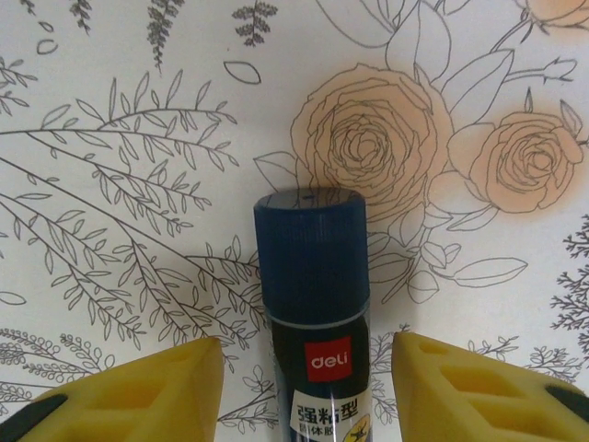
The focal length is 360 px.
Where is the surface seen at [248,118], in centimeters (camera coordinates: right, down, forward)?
(-1.2, -2.5, 8.9)

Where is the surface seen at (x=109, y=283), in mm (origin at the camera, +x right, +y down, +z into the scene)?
(-53, 17, 100)

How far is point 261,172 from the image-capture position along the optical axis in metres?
0.092

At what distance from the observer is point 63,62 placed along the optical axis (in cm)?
8.5

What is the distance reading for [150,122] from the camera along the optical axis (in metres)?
0.089

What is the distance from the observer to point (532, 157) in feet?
0.300

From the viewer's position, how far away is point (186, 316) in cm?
10.2

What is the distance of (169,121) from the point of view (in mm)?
89

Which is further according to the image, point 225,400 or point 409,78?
point 225,400

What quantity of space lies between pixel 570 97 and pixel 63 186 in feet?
0.427

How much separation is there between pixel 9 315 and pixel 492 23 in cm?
14.9

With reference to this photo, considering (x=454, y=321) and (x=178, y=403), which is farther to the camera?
(x=454, y=321)

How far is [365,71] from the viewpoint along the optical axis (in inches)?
3.38

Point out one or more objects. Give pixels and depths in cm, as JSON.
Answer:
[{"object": "glue stick", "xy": [311, 267], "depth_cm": 7.3}]

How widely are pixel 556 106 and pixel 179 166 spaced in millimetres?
96

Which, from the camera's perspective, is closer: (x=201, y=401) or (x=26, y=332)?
(x=201, y=401)

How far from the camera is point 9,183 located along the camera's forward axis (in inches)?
3.63
